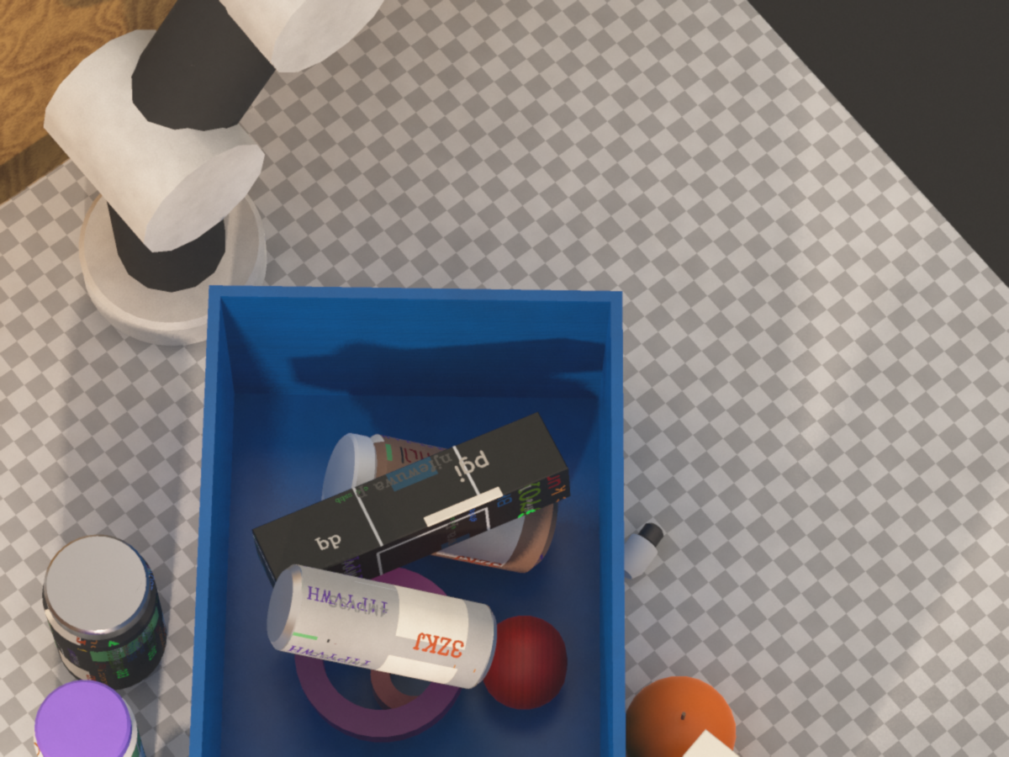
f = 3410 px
<question>Distance of the box at [421, 505] from the lens, in feet? Reply in plain English.</question>
<answer>The distance between the lens and the box at [421, 505] is 7.0ft.</answer>
<question>Determine whether the can at [381, 627] is located at a distance greater than 15ft from the camera. (Y/N)</question>
<answer>N</answer>
<question>how far is it the jar at [104, 611] to the can at [381, 627]
I need it in feet. Reply in plain English.</question>
<answer>The actual distance between the jar at [104, 611] and the can at [381, 627] is close to 0.6ft.</answer>
<question>Range to the plug at [641, 549], in feet? Reply in plain English.</question>
<answer>Looking through the camera, the plug at [641, 549] is about 7.4ft away.</answer>
<question>Is the spot at pixel [30, 484] less than 20ft from the camera? (Y/N)</question>
<answer>Y</answer>
